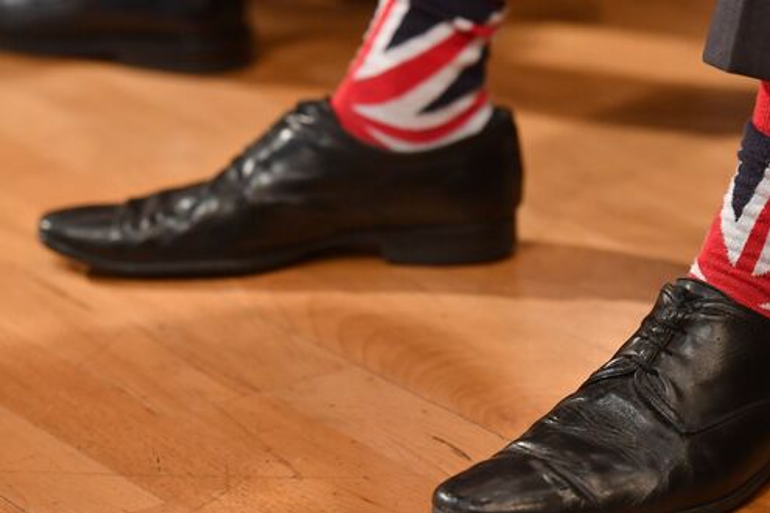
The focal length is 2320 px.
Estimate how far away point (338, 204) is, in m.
1.407
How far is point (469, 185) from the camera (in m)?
1.408
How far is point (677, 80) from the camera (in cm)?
180.4
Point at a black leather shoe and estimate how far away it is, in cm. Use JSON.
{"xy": [310, 204], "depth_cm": 140.3}
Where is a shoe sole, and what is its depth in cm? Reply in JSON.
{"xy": [347, 243], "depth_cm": 143.2}
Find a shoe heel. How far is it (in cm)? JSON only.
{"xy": [450, 244], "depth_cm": 142.2}
